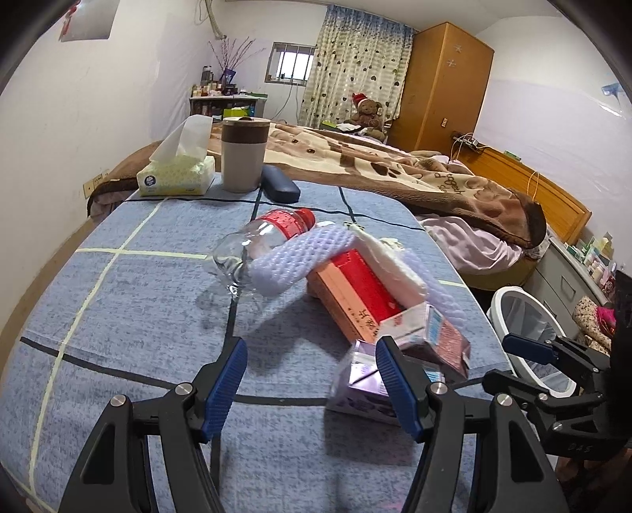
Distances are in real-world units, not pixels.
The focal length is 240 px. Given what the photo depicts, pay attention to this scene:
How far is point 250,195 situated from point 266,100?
251.3 cm

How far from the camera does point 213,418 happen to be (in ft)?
0.227

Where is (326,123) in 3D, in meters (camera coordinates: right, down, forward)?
(0.137, -1.627, 2.203)

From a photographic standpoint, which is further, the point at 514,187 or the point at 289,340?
the point at 514,187

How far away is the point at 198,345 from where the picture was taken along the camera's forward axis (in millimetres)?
180

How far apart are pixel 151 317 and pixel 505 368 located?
390mm

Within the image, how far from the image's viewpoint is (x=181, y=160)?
0.339m

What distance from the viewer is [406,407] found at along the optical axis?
74 mm

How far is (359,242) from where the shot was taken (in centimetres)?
23.4

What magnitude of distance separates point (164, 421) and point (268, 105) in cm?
291.1

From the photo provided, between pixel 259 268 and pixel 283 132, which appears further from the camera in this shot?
pixel 283 132

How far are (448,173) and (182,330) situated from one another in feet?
4.015

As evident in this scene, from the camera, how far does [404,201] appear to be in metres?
0.634

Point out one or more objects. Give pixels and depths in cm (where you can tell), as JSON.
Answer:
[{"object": "tissue box", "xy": [175, 177], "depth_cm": 34.3}, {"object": "empty clear bottle", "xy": [257, 244]}, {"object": "brown blanket", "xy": [415, 173], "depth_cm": 102.9}, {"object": "blue cloth-covered table", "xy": [130, 276], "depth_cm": 21.3}, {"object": "lidded cup", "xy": [242, 157], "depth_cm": 37.1}, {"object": "dark case", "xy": [280, 190], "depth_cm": 39.7}]

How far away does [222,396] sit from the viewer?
0.080m

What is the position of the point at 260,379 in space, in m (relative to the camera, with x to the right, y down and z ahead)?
(-0.041, 0.078, 0.172)

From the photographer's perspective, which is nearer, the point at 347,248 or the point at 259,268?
the point at 259,268

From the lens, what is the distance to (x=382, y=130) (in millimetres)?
2267
